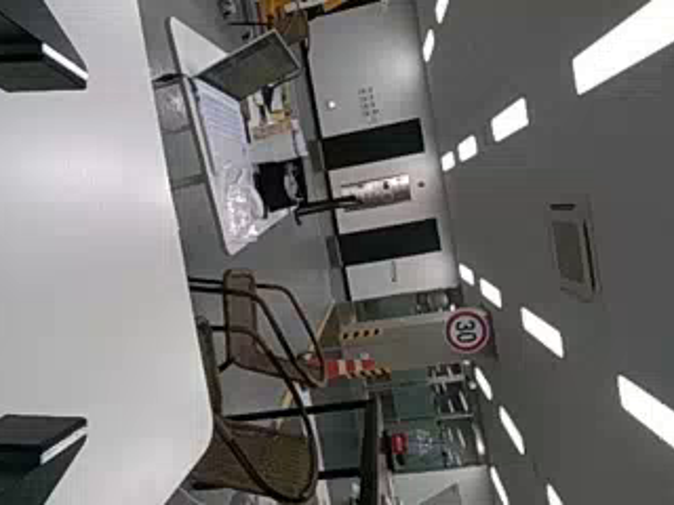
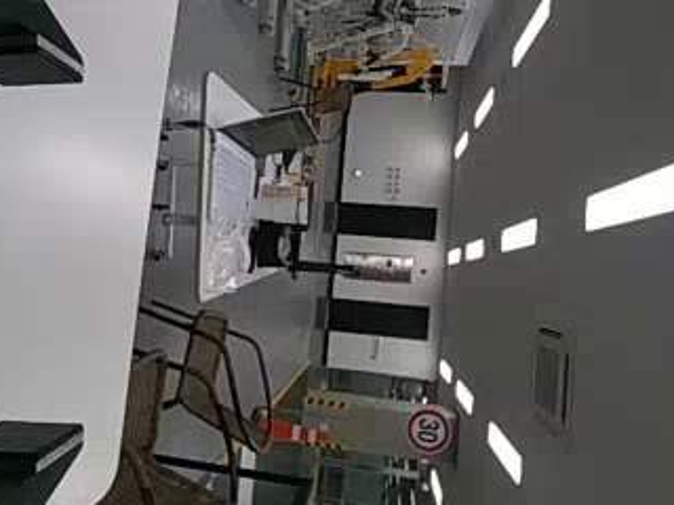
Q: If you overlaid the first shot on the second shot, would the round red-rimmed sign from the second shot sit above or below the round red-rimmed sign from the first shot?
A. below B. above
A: A
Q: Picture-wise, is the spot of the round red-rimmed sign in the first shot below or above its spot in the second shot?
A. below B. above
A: B
